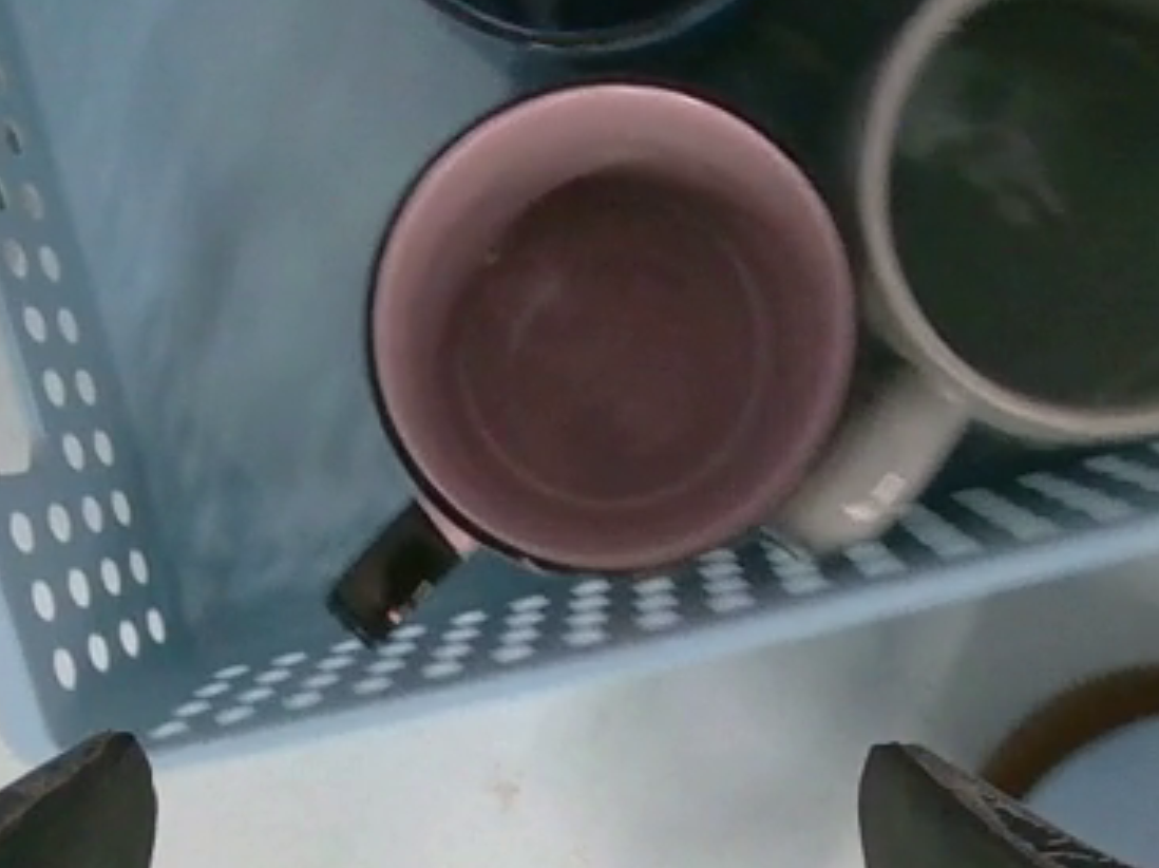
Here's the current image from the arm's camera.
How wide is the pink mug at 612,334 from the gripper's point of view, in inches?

3.3 in

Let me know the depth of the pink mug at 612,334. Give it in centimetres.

32.2 cm, roughly.

